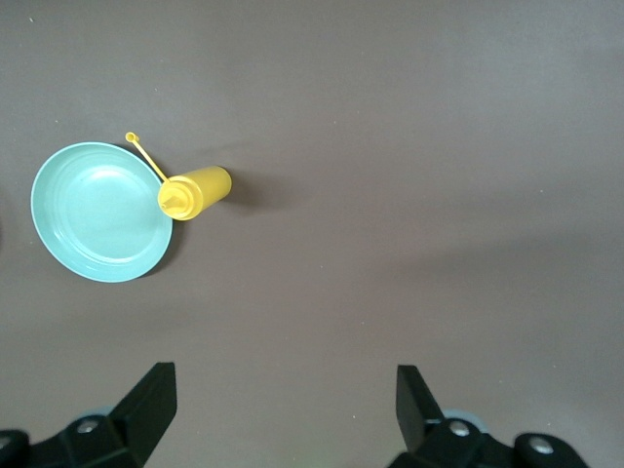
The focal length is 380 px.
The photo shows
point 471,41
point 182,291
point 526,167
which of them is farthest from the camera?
point 182,291

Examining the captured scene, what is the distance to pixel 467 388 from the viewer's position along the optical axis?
596 mm

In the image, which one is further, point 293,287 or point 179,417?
point 179,417

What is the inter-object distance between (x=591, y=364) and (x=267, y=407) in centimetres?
51.4

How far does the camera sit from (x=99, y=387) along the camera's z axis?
2.030 ft

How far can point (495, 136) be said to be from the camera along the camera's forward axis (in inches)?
19.64

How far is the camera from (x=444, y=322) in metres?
0.569

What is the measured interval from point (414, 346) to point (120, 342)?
46.4 cm

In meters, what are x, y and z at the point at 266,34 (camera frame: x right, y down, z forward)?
(-0.061, -0.256, 0.477)

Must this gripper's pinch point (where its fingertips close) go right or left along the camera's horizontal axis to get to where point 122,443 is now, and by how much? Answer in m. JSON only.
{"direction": "left", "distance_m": 0.044}

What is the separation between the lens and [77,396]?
2.049 feet

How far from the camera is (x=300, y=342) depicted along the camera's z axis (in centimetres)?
58.5

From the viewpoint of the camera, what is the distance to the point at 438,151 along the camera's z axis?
50.6 centimetres

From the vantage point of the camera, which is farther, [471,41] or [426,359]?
[426,359]

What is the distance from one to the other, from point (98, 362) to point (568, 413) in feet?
2.507

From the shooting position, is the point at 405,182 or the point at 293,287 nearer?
the point at 405,182

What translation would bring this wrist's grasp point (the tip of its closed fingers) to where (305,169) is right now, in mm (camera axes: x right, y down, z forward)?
(-1, -151, 353)

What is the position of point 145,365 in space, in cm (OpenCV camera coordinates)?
(-27.3, 20.9, 60.5)

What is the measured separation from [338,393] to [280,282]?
0.211 m

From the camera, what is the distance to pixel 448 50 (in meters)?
0.475

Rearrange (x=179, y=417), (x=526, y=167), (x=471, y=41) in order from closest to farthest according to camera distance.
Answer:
(x=471, y=41), (x=526, y=167), (x=179, y=417)

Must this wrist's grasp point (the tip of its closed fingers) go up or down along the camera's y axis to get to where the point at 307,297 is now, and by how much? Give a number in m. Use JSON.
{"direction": "down", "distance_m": 0.033}

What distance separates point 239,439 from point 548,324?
53.0cm

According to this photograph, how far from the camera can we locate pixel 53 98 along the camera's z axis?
506 millimetres

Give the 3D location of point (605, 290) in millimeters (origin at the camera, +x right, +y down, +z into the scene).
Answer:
(427, 80, 548)

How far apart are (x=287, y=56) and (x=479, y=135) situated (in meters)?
0.273

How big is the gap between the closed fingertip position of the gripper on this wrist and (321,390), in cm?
48.2
